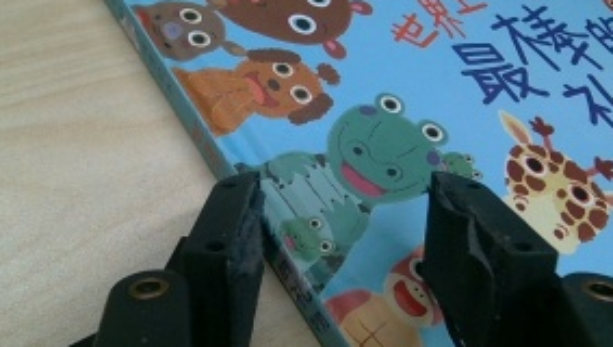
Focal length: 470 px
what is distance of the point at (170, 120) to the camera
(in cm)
12.8 centimetres
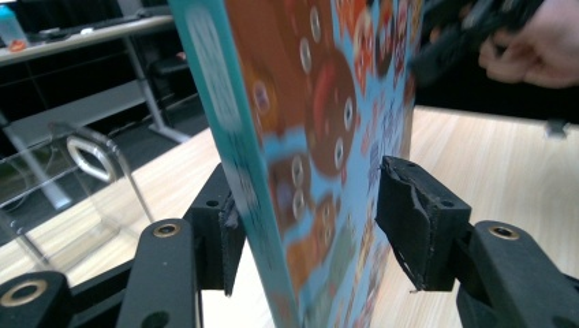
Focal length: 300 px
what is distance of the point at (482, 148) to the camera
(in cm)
42.4 centimetres
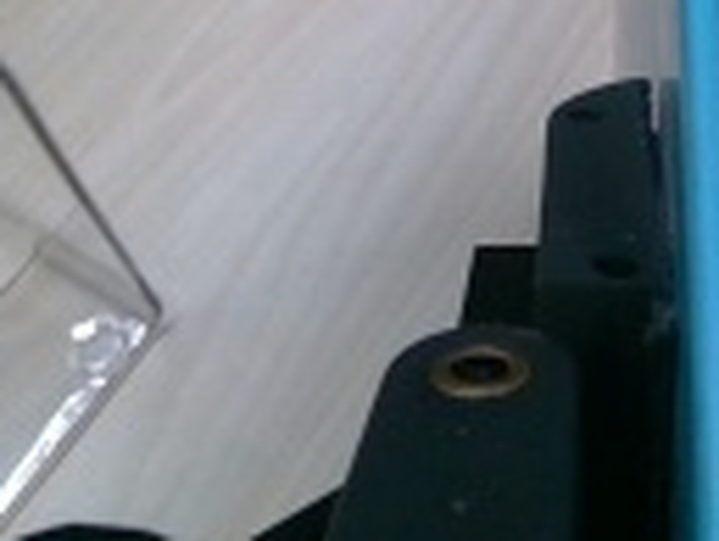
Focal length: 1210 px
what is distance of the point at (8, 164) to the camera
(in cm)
32.0 centimetres
